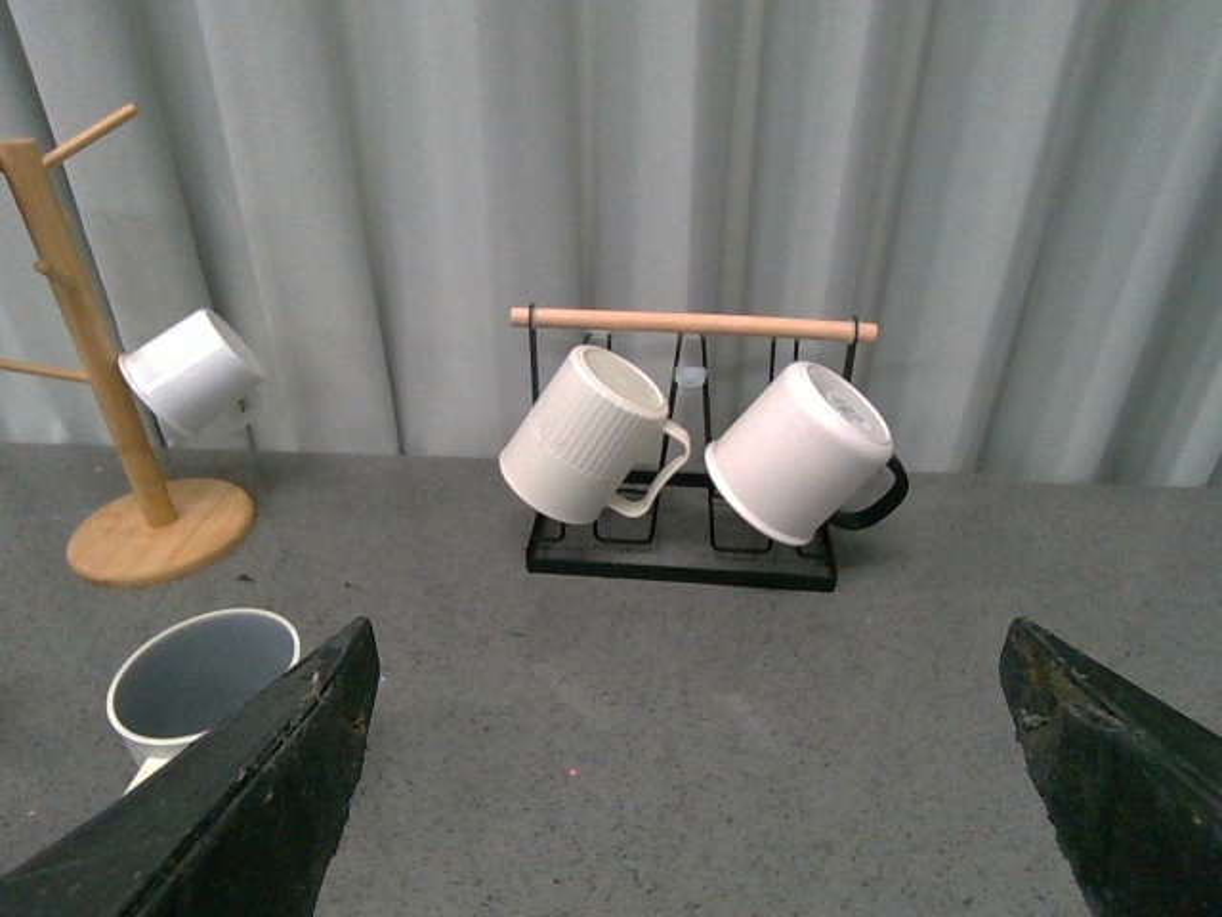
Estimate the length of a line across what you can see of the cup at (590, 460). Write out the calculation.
Real size ≈ 11.5 cm
Endpoints: (551, 516), (649, 377)
Apparent size = √((649 - 551)² + (516 - 377)²) = 170 px
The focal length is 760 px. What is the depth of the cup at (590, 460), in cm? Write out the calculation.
Depth = focal length · real size / apparent size = 760 · 11.5 / 170 = 51.4 cm
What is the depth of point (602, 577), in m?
0.556
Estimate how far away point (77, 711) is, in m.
0.448
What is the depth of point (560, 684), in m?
0.467
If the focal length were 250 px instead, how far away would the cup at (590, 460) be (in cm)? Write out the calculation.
Depth = focal length · real size / apparent size = 250 · 11.5 / 170 = 16.9 cm
